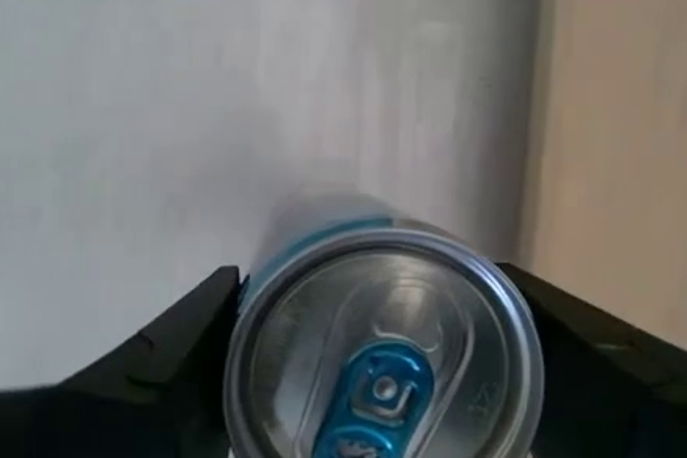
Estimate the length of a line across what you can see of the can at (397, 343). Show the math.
Physical size ≈ 4.9 cm
Opposite edges: (229, 345), (536, 342)
Size in pixels = √((536 - 229)² + (345 - 342)²) = 307 px
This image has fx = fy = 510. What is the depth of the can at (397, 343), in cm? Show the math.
Depth = focal length × physical size / size in pixels = 510 × 4.9 / 307 = 8.1 cm
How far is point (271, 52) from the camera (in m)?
0.237
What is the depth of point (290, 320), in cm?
8.1
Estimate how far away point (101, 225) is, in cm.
23.6
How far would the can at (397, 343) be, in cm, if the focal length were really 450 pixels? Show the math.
Depth = focal length × physical size / size in pixels = 450 × 4.9 / 307 = 7.2 cm
